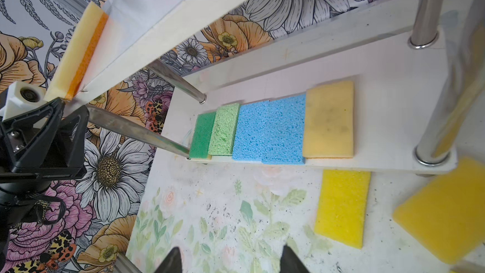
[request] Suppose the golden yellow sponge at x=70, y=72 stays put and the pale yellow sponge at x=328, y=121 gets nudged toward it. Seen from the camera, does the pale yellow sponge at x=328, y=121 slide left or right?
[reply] left
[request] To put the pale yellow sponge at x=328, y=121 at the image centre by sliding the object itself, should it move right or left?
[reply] left
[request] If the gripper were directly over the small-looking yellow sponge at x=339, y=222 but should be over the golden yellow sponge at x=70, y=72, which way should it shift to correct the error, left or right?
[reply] left
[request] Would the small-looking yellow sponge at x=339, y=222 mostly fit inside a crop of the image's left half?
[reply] no
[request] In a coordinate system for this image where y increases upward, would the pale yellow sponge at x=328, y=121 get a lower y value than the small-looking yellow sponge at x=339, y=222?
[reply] no
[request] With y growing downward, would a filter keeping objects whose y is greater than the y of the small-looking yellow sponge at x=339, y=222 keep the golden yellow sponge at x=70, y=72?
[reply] no
